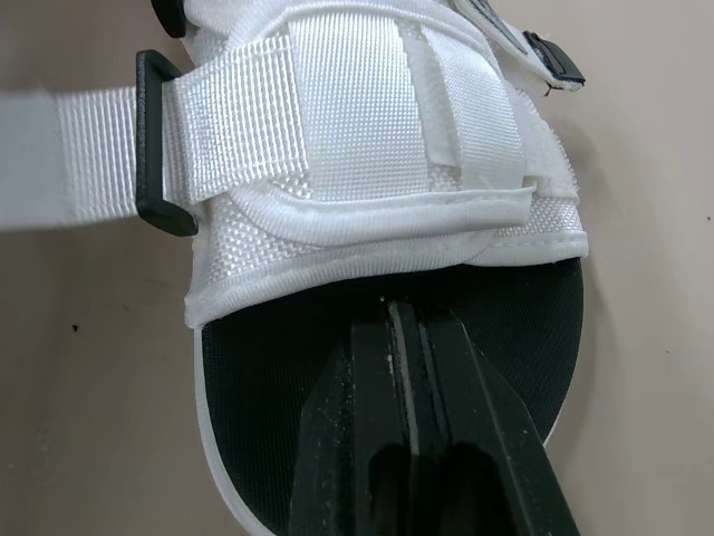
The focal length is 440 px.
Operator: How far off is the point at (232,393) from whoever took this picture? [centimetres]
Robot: 8.9
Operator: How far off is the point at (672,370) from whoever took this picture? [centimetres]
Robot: 11.4
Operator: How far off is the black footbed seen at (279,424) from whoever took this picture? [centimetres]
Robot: 8.7
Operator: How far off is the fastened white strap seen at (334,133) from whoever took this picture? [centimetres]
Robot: 8.4
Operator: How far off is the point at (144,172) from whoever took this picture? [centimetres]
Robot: 8.0
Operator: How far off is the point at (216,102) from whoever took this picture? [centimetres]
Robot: 8.3
